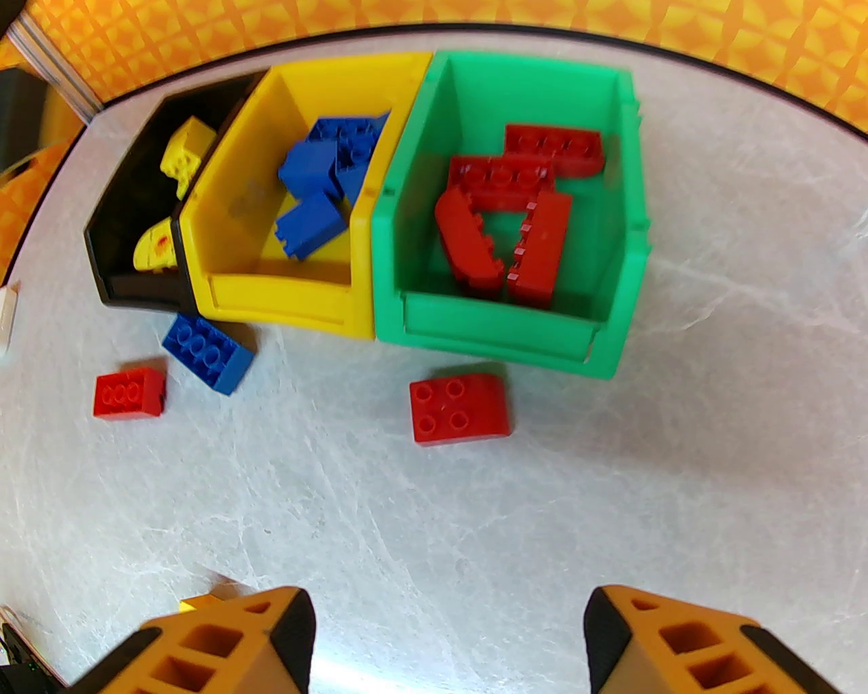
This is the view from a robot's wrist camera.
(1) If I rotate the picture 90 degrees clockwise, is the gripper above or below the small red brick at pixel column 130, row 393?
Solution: below
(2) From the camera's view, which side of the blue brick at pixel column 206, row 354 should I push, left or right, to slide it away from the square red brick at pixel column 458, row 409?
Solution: right
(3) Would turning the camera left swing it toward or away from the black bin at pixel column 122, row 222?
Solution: toward
